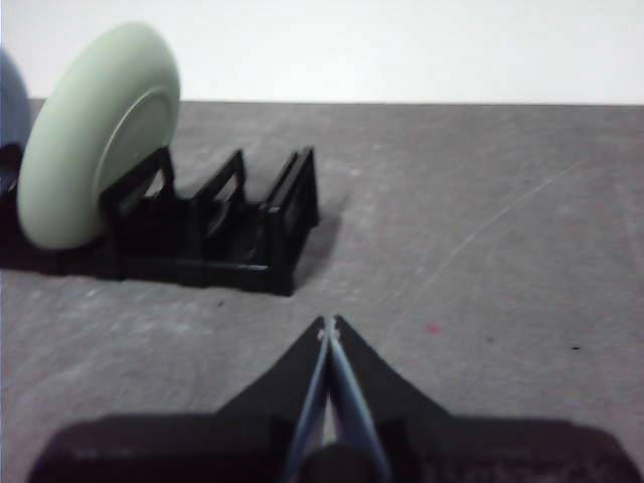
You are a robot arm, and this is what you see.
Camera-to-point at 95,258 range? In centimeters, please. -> Approx. 37.3 cm
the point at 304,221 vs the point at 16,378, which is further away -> The point at 304,221
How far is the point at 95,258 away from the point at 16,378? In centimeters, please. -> Approx. 10.9 cm
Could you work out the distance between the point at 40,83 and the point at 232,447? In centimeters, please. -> Approx. 104.6 cm
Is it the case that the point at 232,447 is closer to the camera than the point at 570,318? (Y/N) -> Y
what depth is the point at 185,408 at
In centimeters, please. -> Approx. 27.2 cm
